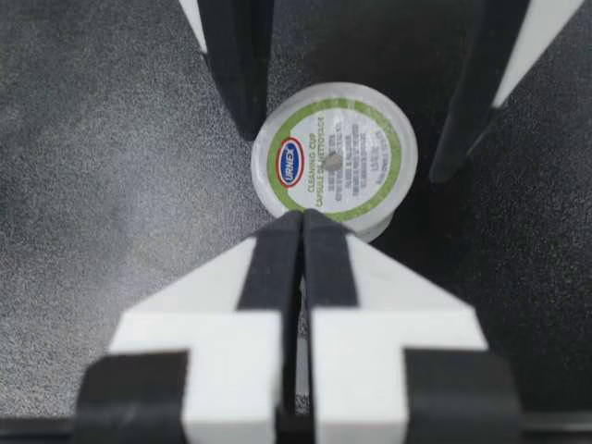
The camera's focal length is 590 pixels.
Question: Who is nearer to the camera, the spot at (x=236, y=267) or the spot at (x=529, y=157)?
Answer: The spot at (x=236, y=267).

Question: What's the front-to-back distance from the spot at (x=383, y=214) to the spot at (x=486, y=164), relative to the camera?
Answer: 4.0 cm.

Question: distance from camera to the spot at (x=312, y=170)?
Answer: 17.9 cm.

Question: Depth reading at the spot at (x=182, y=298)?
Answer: 7.6 cm.

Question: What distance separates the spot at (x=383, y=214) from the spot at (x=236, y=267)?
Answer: 8.8 cm.

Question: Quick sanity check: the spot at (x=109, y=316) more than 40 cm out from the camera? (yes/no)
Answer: No.

